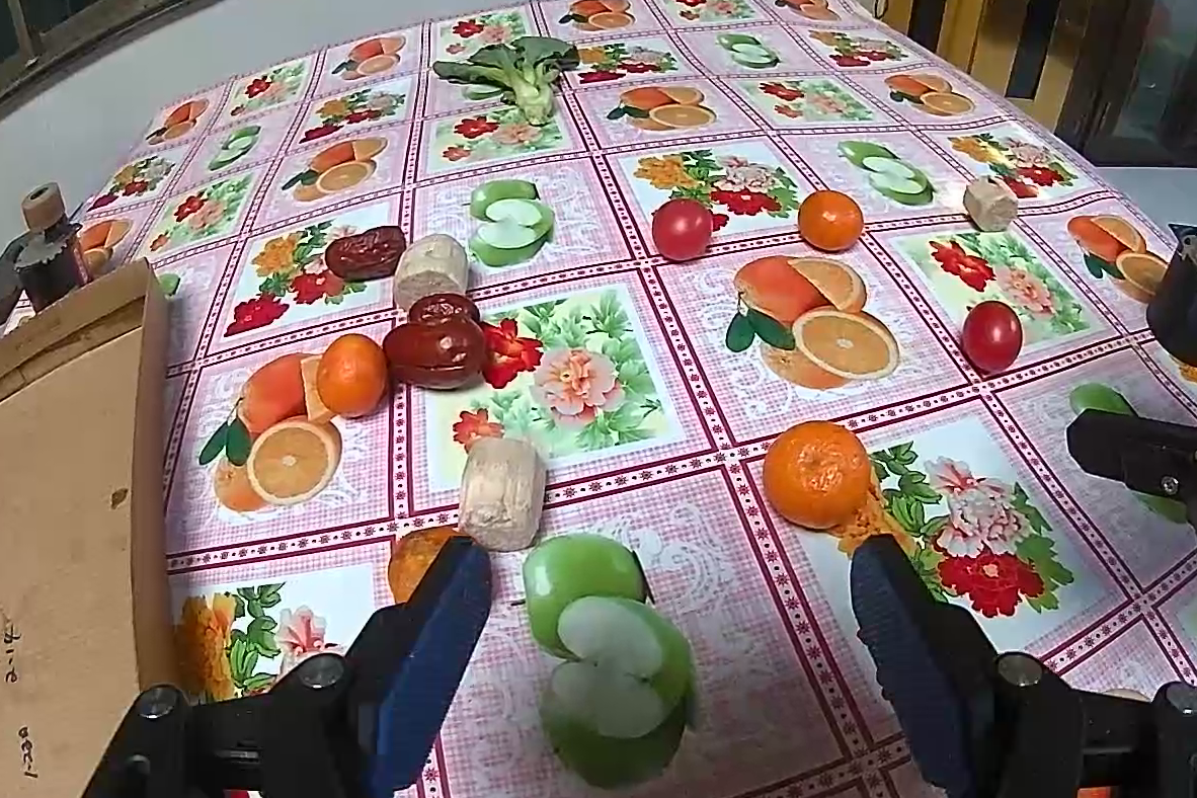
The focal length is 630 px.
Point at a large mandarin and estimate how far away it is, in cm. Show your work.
Location: (818, 459)
Opposite edges: (817, 421), (817, 531)
Span in the image = 531 - 421 = 110 px
Physical span ≈ 3.7 cm
Depth = focal length · physical span / span in the image = 630 · 3.7 / 110 = 21.2 cm
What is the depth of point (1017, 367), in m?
0.267
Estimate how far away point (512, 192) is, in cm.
35.5
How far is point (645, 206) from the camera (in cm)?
34.6
